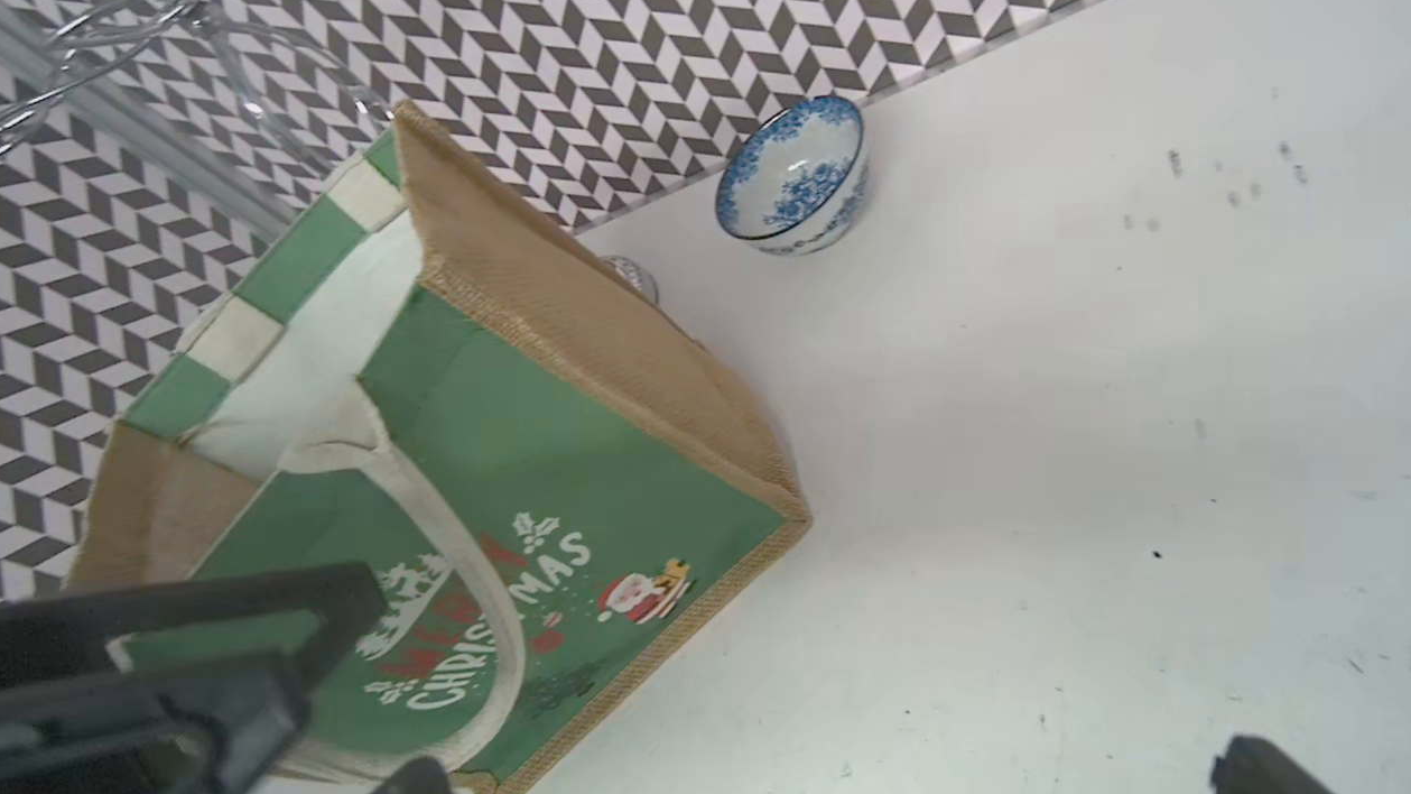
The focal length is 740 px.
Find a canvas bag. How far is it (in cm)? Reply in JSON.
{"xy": [436, 409], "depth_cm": 29.6}
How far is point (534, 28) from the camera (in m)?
0.609
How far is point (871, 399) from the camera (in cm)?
44.7
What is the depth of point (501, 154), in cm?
70.9
